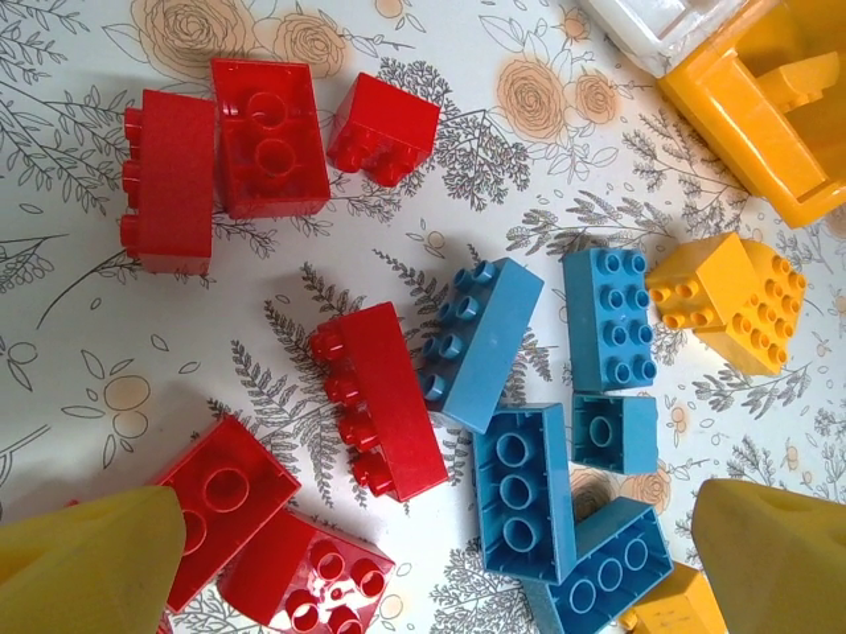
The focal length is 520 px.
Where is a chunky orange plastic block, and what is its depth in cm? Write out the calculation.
Position in the image: (692, 291)
Opposite edges: (656, 305), (750, 262)
Apparent size = sqrt((750 - 656)**2 + (305 - 262)**2) = 103 px
Physical size ~ 4.9 cm
Depth = focal length * physical size / apparent size = 520 * 4.9 / 103 = 24.7 cm
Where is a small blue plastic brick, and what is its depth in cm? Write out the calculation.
Position in the image: (524, 495)
Opposite edges: (477, 500), (570, 491)
Apparent size = sqrt((570 - 477)**2 + (500 - 491)**2) = 93 px
Physical size ~ 3.6 cm
Depth = focal length * physical size / apparent size = 520 * 3.6 / 93 = 20.1 cm
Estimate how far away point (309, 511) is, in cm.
18.4
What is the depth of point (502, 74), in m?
0.240
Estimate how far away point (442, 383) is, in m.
0.180
